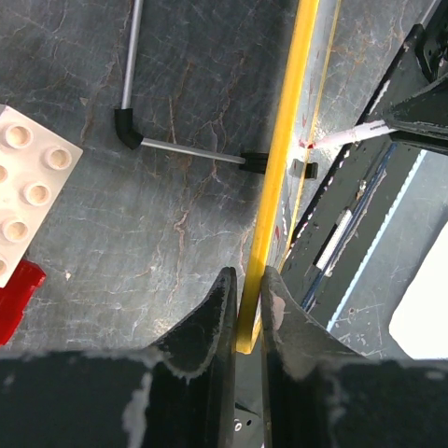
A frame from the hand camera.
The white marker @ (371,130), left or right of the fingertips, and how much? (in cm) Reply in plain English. The arm's lateral step to align the jaws with the white marker @ (371,130) is 7.9 centimetres right.
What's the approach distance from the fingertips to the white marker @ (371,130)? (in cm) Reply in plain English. In the pointing direction, the distance still to close between the jaws and the white marker @ (371,130) is 12.9 centimetres.
